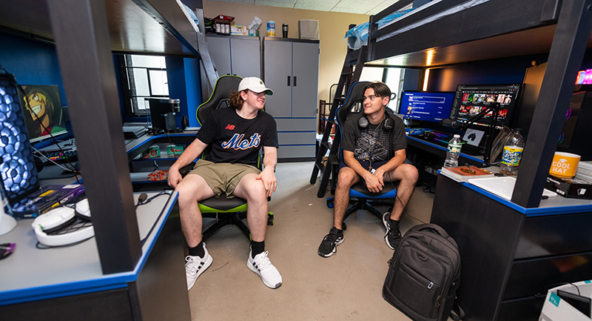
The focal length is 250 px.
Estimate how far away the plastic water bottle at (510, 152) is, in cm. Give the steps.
Edges: (518, 129), (506, 175)
Physical size: about 29.2 cm
Size in pixels = sqrt((518 - 506)^2 + (175 - 129)^2) = 48 px
Depth = focal length * physical size / size in pixels = 250 * 29.2 / 48 = 152.1 cm
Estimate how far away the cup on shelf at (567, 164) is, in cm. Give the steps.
Edges: (552, 161), (577, 168)
Physical size: about 13.3 cm
Size in pixels = sqrt((577 - 552)^2 + (168 - 161)^2) = 26 px
Depth = focal length * physical size / size in pixels = 250 * 13.3 / 26 = 127.9 cm
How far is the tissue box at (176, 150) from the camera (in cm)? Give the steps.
Edges: (166, 149), (184, 149)
Physical size: about 20.2 cm
Size in pixels = 184 - 166 = 18 px
Depth = focal length * physical size / size in pixels = 250 * 20.2 / 18 = 280.6 cm
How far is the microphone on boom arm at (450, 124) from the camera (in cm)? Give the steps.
Edges: (440, 121), (462, 126)
Physical size: about 15.1 cm
Size in pixels = sqrt((462 - 440)^2 + (126 - 121)^2) = 23 px
Depth = focal length * physical size / size in pixels = 250 * 15.1 / 23 = 164.1 cm
